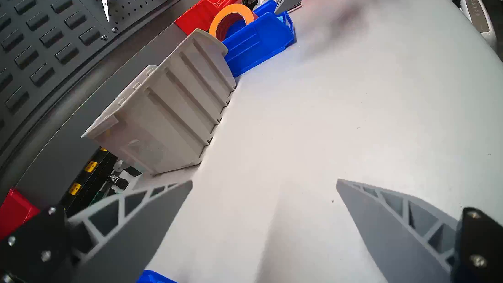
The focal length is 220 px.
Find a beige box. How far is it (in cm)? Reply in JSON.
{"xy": [167, 114], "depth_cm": 27.8}
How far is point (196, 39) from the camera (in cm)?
34.8
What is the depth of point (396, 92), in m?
0.196
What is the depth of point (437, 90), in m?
0.170
